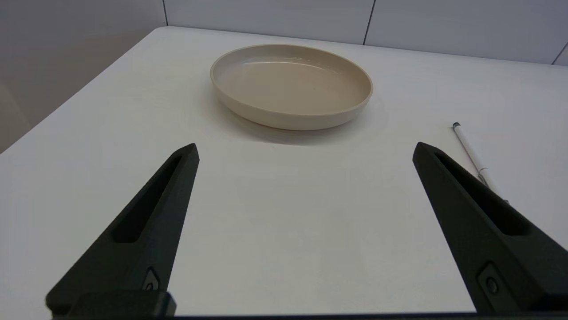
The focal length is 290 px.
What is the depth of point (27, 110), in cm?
74.1
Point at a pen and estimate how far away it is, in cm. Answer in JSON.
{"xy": [471, 153], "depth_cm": 33.1}
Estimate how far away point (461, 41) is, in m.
0.58
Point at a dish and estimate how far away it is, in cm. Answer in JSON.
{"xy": [292, 85], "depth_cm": 41.2}
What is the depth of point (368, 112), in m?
0.39
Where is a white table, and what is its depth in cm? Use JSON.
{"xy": [88, 133], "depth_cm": 30.3}
